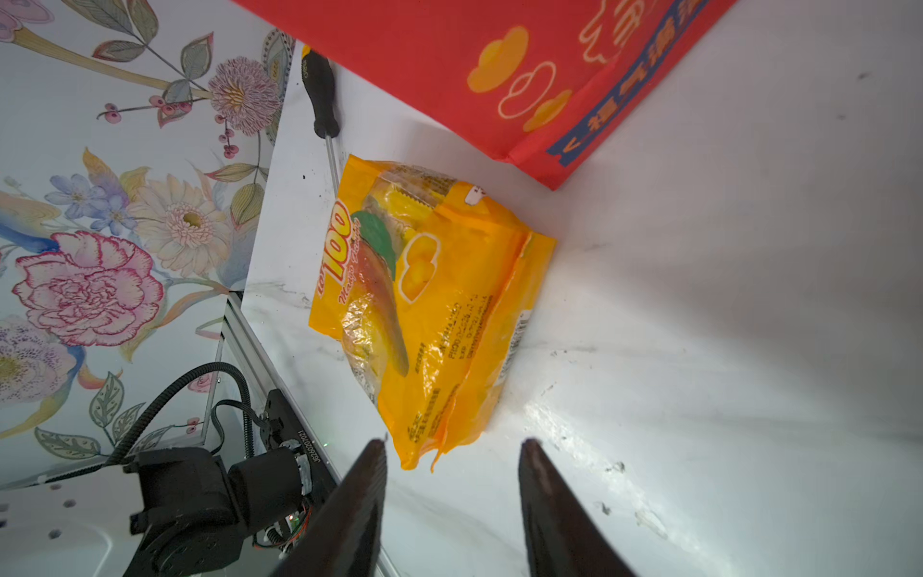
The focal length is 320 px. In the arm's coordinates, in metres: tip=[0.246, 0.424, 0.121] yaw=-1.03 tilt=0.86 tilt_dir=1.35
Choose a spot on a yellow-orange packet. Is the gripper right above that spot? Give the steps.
Yellow-orange packet: pixel (424, 309)
Going straight down, the gripper lands at: (573, 382)
Gap right in the picture ≈ -0.047 m
Gap up in the picture ≈ 0.039 m
Picture right, in the arm's axes = (cos(yaw), sin(yaw)) = (cos(-1.03), sin(-1.03)) = (0.515, -0.857)
Picture up, in the arm's axes = (-sin(yaw), cos(yaw)) = (0.857, 0.515)
Move = gap right * picture right + gap up * picture up = -0.047 * (0.515, -0.857) + 0.039 * (0.857, 0.515) = (0.009, 0.060) m
Target = tip + move = (0.246, 0.424) + (0.009, 0.060) = (0.255, 0.484) m
Distance to move = sqrt(0.009^2 + 0.060^2) = 0.061 m
Lined up (within 0.02 m)? 0.061 >= 0.02, so no
